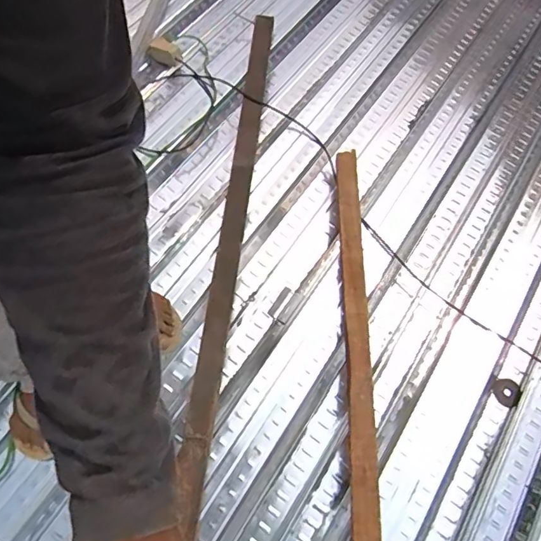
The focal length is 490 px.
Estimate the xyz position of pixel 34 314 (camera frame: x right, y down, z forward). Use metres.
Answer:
(-0.140, 0.025, 0.302)

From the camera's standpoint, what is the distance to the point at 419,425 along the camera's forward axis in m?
1.153

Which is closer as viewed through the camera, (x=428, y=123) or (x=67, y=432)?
(x=67, y=432)

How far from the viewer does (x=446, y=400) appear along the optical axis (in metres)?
1.164

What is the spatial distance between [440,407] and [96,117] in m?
1.086

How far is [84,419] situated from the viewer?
29.5 cm

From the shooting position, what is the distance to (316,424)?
1181 millimetres

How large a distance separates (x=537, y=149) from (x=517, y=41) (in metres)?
0.506

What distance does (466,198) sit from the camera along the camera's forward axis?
142.7 centimetres

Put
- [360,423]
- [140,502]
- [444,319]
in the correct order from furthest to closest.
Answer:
[444,319] > [360,423] > [140,502]

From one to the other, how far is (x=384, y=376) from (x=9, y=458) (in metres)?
0.848

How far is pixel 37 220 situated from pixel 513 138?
5.181 feet

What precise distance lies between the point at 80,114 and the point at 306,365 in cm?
97.9

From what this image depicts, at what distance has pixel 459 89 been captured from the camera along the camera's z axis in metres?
1.591

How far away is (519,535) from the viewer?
1.083 meters

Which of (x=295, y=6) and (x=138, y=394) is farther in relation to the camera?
(x=295, y=6)

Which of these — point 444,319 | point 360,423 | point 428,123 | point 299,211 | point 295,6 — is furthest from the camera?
point 295,6

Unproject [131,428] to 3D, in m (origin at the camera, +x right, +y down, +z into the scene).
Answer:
(-0.080, 0.091, 0.299)

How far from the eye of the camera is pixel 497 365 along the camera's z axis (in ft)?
4.044

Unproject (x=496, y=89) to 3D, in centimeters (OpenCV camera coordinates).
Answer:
(76.5, -61.1, 157.7)

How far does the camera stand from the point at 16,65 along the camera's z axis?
0.240m

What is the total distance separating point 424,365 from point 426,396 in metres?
0.075

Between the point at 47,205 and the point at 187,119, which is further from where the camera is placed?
the point at 187,119
